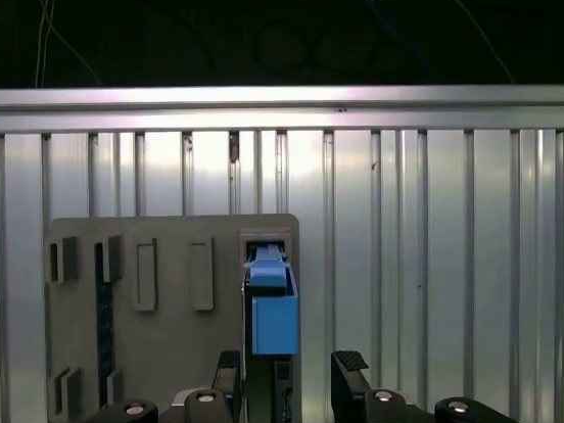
[request] Range to the point at (200, 408)? In centimetres, please.
[reply] 10.4
[request] Estimate how far from the lens the point at (41, 359) is. In centimetres, please.
[reply] 33.6
[request] What distance separates the point at (210, 249) from the camera? In centimetres, please.
[reply] 32.2
[request] What's the z-distance of the point at (374, 234) from the camera? In centimetres, please.
[reply] 35.1
